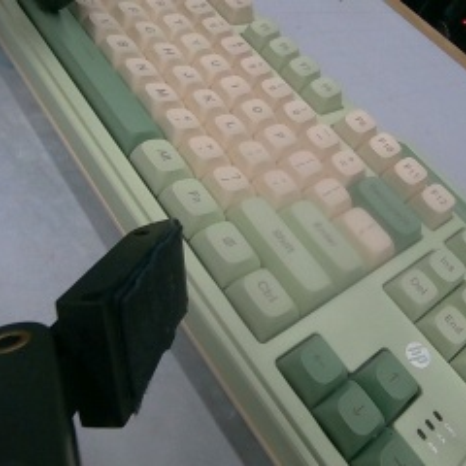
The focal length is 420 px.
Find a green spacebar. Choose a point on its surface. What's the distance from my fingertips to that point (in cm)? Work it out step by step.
Where the fingertips would meet: pixel (331, 257), depth ~ 11.2 cm
Green spacebar: pixel (119, 111), depth ~ 17.6 cm
Forward = object depth - fingertip depth = 17.6 - 11.2 = 6.4 cm
Right of the fingertips ~ -8.3 cm
Down from the fingertips ~ -5.7 cm
Total distance = sqrt(forward**2 + right**2 + down**2) = sqrt(6.4**2 + (-8.3)**2 + (-5.7)**2) = 11.9 cm
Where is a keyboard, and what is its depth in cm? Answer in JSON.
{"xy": [220, 138], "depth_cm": 18.8}
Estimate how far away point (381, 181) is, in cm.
19.8
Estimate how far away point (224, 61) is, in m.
0.22
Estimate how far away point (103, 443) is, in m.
0.13
